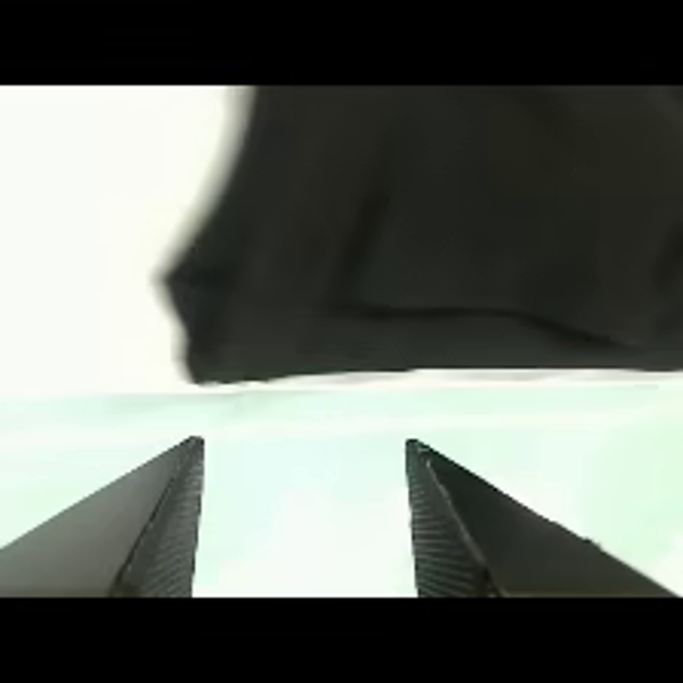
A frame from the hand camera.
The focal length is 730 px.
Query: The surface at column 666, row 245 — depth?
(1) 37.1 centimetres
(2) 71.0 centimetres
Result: 1
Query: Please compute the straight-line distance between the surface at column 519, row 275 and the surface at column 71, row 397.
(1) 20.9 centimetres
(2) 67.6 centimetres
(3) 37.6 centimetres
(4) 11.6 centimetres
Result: 1
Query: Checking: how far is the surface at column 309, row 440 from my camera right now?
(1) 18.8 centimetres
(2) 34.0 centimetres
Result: 2
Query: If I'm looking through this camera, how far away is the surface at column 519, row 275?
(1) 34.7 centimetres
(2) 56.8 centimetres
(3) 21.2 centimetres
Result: 1
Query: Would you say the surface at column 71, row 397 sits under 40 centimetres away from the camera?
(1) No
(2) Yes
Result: 2
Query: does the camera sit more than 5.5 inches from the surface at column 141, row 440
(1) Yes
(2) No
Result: 1
